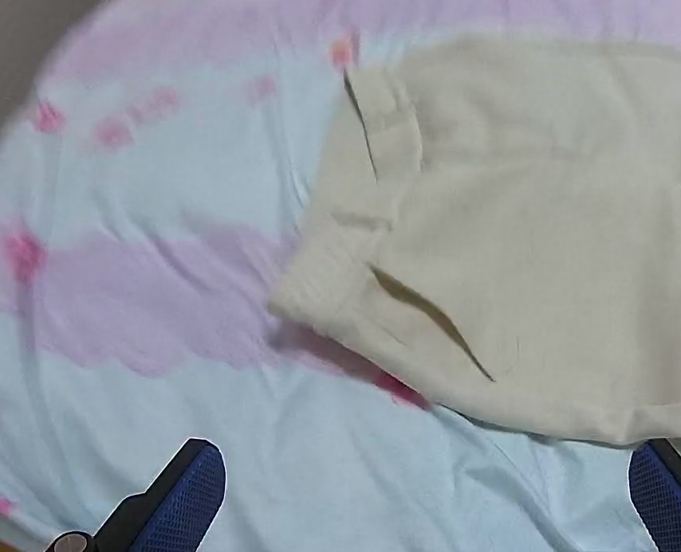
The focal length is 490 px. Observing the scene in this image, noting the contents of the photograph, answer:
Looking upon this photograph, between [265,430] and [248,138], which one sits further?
[248,138]

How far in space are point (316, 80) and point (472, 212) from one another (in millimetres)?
245

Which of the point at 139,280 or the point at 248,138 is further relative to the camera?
the point at 248,138

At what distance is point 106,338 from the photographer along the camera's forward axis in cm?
35.3

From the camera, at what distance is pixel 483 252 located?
1.052 ft

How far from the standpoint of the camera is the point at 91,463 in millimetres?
300

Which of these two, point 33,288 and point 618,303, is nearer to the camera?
point 618,303

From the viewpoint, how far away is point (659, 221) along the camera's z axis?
0.304 metres

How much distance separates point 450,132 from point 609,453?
0.275 meters

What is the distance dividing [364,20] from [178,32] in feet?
0.832

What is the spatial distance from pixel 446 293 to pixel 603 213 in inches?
5.30

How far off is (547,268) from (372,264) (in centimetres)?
11.8

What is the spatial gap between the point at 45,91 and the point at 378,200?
527mm

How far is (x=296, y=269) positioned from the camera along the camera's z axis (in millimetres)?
315

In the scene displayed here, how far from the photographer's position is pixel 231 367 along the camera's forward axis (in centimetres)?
32.9

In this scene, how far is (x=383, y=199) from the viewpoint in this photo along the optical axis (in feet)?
1.186

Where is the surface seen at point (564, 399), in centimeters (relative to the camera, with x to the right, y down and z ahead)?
(13.6, 7.6, 27.1)

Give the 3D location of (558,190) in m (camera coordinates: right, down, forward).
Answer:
(0.158, -0.065, 0.333)

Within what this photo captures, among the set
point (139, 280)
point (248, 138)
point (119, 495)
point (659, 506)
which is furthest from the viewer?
point (248, 138)

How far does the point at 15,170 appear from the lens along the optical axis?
47.1cm

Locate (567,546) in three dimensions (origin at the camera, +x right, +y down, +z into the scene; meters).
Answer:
(0.124, 0.155, 0.227)

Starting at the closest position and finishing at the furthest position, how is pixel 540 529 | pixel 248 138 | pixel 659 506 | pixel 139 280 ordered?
pixel 659 506, pixel 540 529, pixel 139 280, pixel 248 138

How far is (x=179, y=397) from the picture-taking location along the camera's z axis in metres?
0.318
